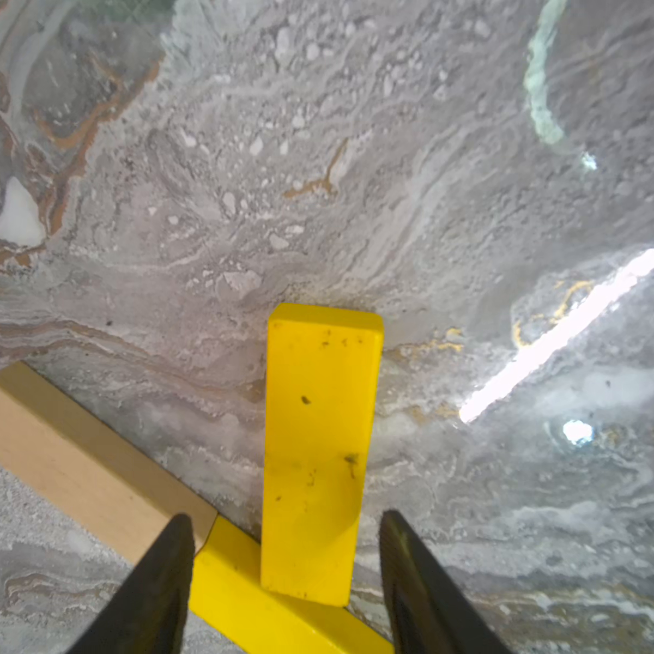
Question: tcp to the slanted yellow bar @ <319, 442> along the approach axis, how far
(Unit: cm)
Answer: 1.5

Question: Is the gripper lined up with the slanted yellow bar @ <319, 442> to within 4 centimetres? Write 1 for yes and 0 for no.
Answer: 1

